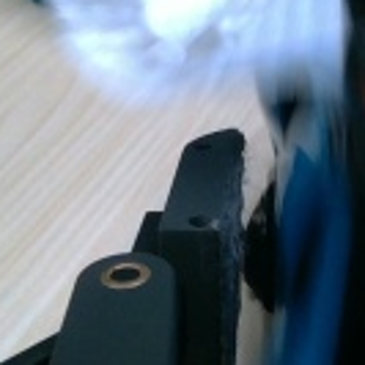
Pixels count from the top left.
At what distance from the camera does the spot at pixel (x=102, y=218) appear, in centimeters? 24.8
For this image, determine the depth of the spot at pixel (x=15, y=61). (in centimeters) 32.7
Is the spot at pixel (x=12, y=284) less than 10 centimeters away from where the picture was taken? no
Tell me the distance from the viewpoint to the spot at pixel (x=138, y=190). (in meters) 0.255
